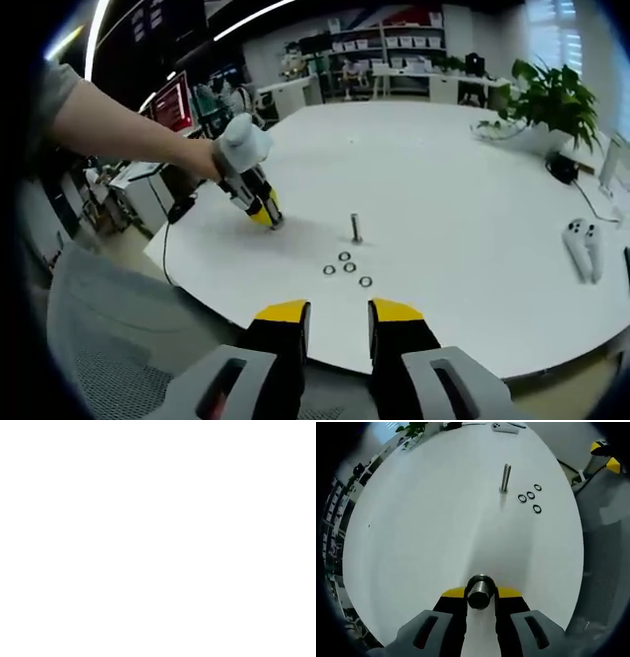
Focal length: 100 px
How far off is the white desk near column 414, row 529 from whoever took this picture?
approximately 16.8 centimeters
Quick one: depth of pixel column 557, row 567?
approximately 13.8 centimeters
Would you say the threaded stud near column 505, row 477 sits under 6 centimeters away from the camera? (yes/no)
no
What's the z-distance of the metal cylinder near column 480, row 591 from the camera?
approximately 7.8 centimeters
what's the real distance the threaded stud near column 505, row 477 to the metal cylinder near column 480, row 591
approximately 15.9 centimeters
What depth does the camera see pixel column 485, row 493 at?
approximately 17.6 centimeters
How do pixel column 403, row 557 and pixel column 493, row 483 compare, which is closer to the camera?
pixel column 403, row 557
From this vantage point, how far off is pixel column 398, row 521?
approximately 17.7 centimeters
